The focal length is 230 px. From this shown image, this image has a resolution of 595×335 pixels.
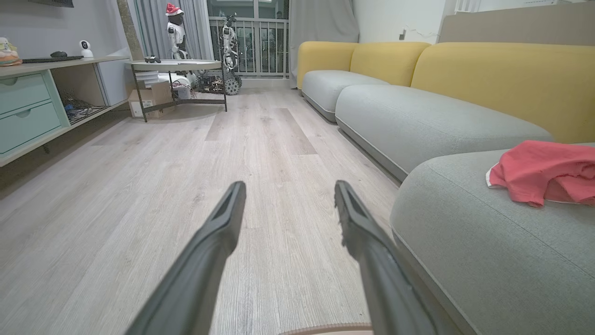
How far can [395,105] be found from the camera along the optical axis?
45.37 inches

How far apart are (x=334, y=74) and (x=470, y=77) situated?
3.994ft

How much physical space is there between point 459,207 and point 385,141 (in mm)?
730

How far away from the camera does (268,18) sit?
3.460m

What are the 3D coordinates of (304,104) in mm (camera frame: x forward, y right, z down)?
(2571, 95, -619)

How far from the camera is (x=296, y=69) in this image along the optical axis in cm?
345.8

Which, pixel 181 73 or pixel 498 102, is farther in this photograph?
pixel 181 73

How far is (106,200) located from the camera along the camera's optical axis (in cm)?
95.8

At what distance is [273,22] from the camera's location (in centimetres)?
346.4

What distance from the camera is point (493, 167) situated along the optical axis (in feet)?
1.563

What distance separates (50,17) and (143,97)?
30.95 inches

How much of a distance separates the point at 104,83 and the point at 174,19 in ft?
5.300

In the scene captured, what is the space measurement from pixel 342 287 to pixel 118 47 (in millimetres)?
3027

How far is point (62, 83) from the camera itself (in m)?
1.536

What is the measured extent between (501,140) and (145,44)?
3.609m

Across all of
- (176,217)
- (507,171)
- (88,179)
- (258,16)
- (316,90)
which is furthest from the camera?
(258,16)

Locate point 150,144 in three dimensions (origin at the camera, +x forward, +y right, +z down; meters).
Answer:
(1.509, -0.975, -0.105)

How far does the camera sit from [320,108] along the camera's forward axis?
6.929 feet

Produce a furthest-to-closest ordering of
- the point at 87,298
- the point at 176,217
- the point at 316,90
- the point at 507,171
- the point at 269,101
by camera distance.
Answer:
the point at 269,101
the point at 316,90
the point at 176,217
the point at 87,298
the point at 507,171

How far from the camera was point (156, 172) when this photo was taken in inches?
46.38

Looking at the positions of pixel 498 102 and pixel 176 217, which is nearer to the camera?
pixel 176 217

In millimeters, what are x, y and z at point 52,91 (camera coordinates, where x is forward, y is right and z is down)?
(1152, -1311, -367)

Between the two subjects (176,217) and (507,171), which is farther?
(176,217)
